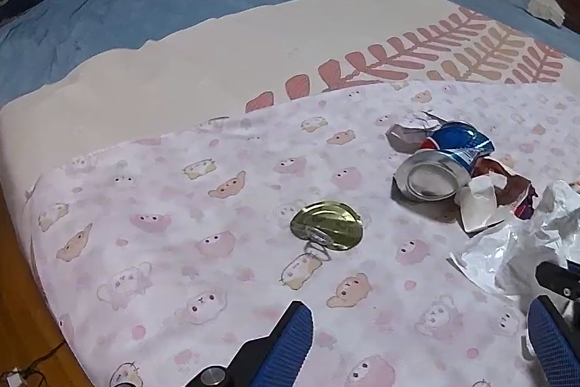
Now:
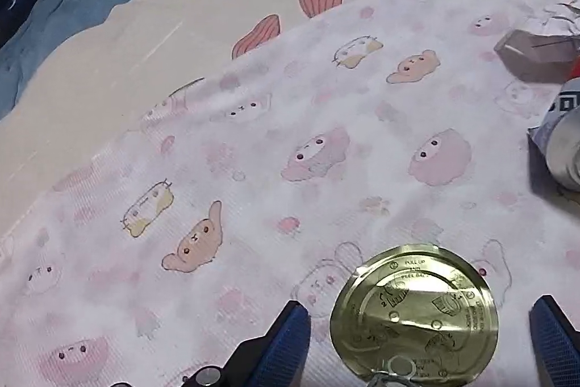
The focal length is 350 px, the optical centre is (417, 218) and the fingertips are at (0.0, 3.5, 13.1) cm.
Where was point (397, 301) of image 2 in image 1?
[320, 221]
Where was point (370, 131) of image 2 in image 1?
[316, 161]
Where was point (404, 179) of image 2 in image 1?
[328, 183]
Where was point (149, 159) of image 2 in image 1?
[201, 147]
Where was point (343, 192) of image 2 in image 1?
[301, 182]
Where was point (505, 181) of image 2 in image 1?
[377, 192]
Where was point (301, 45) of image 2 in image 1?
[285, 114]
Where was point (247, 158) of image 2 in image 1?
[257, 158]
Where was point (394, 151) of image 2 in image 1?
[326, 171]
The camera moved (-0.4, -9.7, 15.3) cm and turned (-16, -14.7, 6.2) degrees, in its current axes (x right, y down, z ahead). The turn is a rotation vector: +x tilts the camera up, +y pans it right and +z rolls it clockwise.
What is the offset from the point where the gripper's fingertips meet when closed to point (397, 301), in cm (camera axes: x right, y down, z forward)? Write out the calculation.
Match in image 1: (320, 221)
Lens distortion: small
Without the rotation = (320, 221) rotated by (16, 14.7, -6.2) degrees = (406, 128)
Disparity in y = 128 − 301 = -173 px
Pixels from centre = 128 − 218 = -90 px
Depth = (focal length × move down − pixels from centre × move ahead) / disparity = (350 × (-9.7) − (-90) × 15.3) / (-173) = (-3395 − (-1377)) / (-173) = -2018 / (-173) = 11.7 cm
Right of the camera = (x − centre x) × depth / focal length = (397 − 417) × 11.7 / 350 = -0.7 cm
Down from the camera = (y − centre y) × depth / focal length = (301 − 218) × 11.7 / 350 = 2.8 cm
Offset = (right, down, depth) − fingertips = (-0.7, 2.8, 11.7) − (0.0, 3.5, 13.1) = (-0.7, -0.7, -1.4) cm
Is that point where the fingertips would close? maybe
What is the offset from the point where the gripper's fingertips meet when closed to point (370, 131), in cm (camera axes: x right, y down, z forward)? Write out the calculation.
Match in image 1: (316, 161)
Lens distortion: small
Without the rotation = (316, 161) rotated by (16, 14.7, -6.2) degrees = (393, 65)
Disparity in y = 65 − 131 = -66 px
Pixels from centre = 65 − 218 = -153 px
Depth = (focal length × move down − pixels from centre × move ahead) / disparity = (350 × (-9.7) − (-153) × 15.3) / (-66) = (-3395 − (-2340.9)) / (-66) = -1054.1 / (-66) = 16.0 cm
Right of the camera ≈ -2.2 cm
Down from the camera ≈ -4.1 cm
Offset = (right, down, depth) − fingertips = (-2.2, -4.1, 16.0) − (0.0, 3.5, 13.1) = (-2.2, -7.6, 2.9) cm
Is that point where the fingertips would close? no
